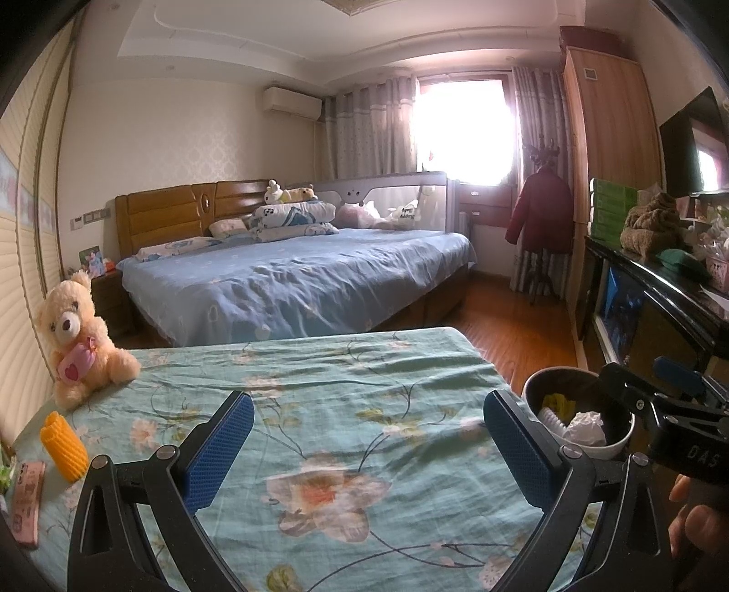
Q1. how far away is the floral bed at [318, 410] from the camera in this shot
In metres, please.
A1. 0.339 metres or so.

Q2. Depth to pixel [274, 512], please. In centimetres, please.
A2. Approximately 20.1 centimetres.

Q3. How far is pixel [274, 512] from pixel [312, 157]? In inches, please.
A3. Close to 144.2 inches.

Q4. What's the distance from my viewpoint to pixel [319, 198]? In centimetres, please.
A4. Close to 249.3 centimetres.

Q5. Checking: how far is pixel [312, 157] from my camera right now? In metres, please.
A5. 3.138 metres.

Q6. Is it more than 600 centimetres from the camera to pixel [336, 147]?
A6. Nope.

